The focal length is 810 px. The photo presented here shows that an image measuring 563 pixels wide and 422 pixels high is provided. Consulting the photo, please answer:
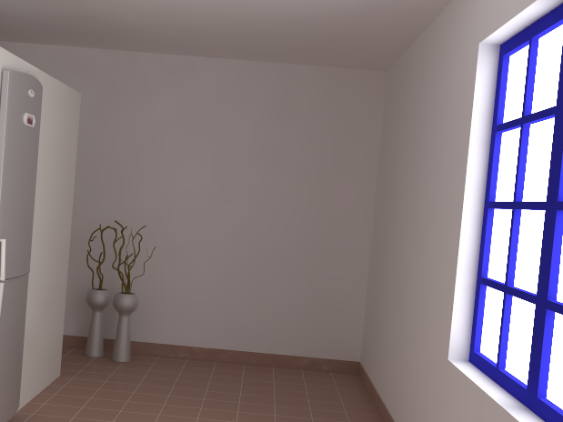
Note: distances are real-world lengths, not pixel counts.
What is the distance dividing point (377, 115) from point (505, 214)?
310 centimetres

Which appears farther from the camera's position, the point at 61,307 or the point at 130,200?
the point at 130,200

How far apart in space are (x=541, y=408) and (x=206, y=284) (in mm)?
4205

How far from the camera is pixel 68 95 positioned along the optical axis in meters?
5.27

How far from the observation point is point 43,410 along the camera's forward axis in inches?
185

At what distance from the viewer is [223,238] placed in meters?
6.67

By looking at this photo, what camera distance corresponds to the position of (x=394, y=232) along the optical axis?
5558 mm

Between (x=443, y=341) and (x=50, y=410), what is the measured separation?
2.40 meters

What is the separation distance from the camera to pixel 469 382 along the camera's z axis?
3303mm

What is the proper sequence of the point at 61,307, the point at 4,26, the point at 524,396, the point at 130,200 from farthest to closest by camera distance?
the point at 130,200 > the point at 4,26 > the point at 61,307 > the point at 524,396

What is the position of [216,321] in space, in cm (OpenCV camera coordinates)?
(-54, 92, 668)

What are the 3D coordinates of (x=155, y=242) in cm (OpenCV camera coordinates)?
(-105, 26, 666)

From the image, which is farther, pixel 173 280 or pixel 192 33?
pixel 173 280

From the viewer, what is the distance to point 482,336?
12.2ft

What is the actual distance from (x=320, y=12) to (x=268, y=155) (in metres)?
2.01

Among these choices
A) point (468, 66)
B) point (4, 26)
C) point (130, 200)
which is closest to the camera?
point (468, 66)

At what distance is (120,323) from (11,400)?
2009mm

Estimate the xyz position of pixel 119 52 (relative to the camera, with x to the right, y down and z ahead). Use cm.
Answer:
(-134, -131, 664)

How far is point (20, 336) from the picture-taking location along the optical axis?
439 cm

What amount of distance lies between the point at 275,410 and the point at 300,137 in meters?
2.40

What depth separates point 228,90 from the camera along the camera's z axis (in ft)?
21.9

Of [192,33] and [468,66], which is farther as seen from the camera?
[192,33]

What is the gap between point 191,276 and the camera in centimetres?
667
